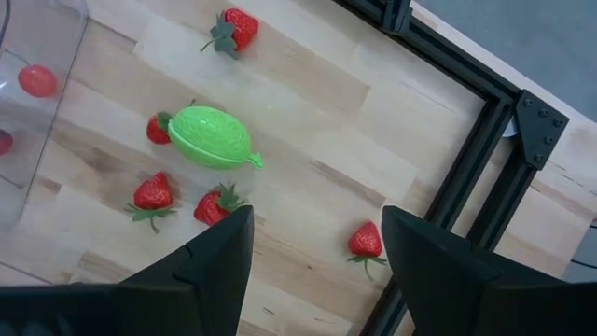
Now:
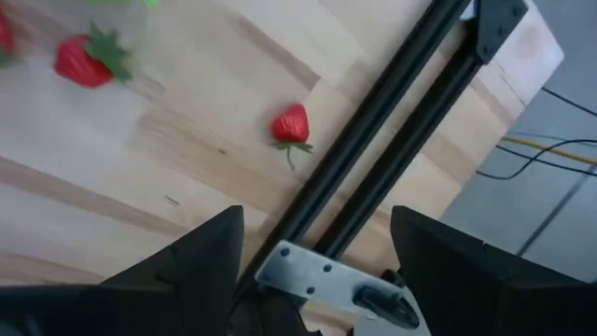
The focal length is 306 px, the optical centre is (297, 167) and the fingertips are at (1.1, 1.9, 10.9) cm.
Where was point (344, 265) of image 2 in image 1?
out of view
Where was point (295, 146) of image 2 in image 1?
[371, 259]
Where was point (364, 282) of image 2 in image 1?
out of view
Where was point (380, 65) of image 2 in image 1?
[437, 182]
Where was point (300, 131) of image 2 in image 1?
[374, 246]
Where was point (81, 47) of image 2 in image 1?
[213, 200]
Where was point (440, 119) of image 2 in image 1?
[507, 221]
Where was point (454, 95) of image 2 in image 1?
[517, 197]
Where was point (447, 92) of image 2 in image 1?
[508, 196]
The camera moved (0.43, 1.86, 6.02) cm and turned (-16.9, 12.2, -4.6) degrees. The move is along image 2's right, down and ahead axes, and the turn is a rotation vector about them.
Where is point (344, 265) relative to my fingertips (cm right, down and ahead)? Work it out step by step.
Same point in image 1: out of view, so can't triangulate
Depth ≈ 32.0 cm
Right of the camera = (x - centre x) × depth / focal length = (344 - 297) × 32.0 / 306 = 4.9 cm
Down from the camera = (y - centre y) × depth / focal length = (265 - 167) × 32.0 / 306 = 10.2 cm
From the fingertips = (right, down, depth) - fingertips = (4.9, 10.2, 32.0) - (1.1, 1.9, 10.9) = (3.8, 8.3, 21.1) cm
Between the fingers? no
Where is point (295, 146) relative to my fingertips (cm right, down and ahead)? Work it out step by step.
Same point in image 1: (371, 259)
Lens distortion: small
With the camera's turn undone = (371, 259) rotated by (16.9, -12.2, 4.6) degrees = (299, 167)
Disparity in y = 167 - 146 = 21 px
Pixels from centre = 167 - 167 = 0 px
Depth = (focal length × move down - pixels from centre × move ahead) / disparity = (306 × 1.86 - 0 × 6.02) / 21 = (569.16 - 0) / 21 = 569.16 / 21 = 27.1 cm
Right of the camera = (x - centre x) × depth / focal length = (295 - 297) × 27.1 / 306 = -0.2 cm
Down from the camera = (y - centre y) × depth / focal length = (146 - 167) × 27.1 / 306 = -1.9 cm
From the fingertips = (right, down, depth) - fingertips = (-0.2, -1.9, 27.1) - (1.1, 1.9, 10.9) = (-1.3, -3.8, 16.2) cm
Between the fingers? no
